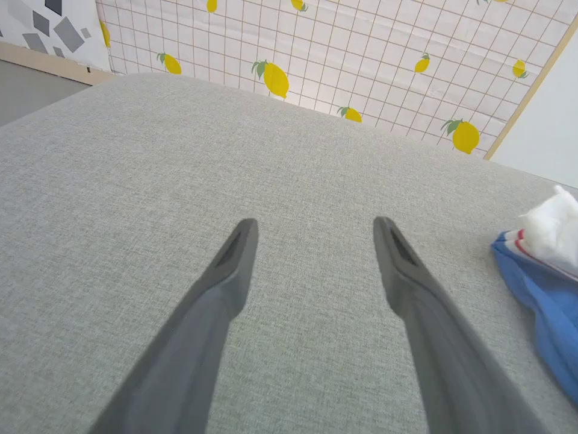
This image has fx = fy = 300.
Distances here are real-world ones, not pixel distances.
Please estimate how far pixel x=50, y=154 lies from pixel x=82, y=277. 13.7 centimeters.
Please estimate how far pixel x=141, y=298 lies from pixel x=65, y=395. 5.2 centimeters.
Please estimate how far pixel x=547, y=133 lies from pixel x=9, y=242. 128.4 centimeters.
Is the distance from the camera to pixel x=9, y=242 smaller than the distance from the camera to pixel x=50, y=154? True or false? True.
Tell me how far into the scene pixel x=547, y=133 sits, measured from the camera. 89.7 centimeters.
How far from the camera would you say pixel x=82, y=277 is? 17.2 centimeters.
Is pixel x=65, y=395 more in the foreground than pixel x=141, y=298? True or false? True.
